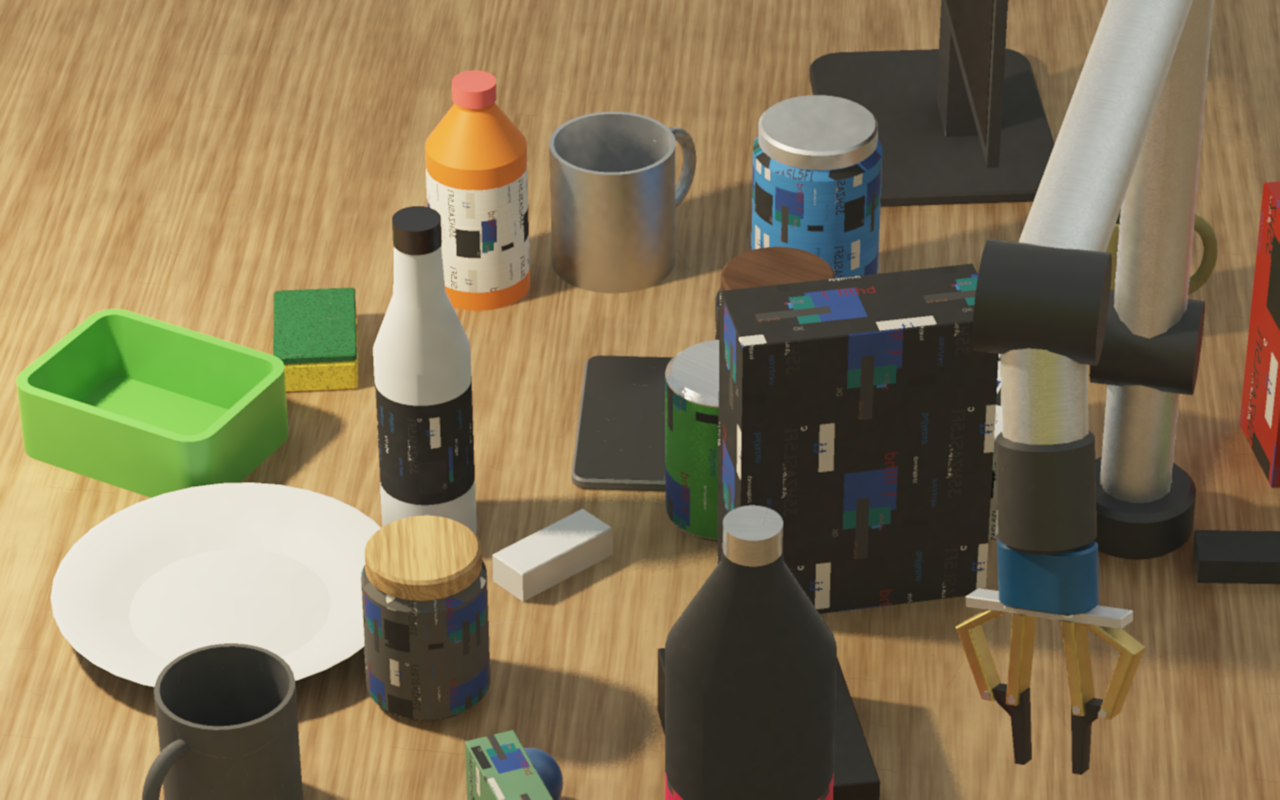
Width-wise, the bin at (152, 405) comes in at 0.17 metres.
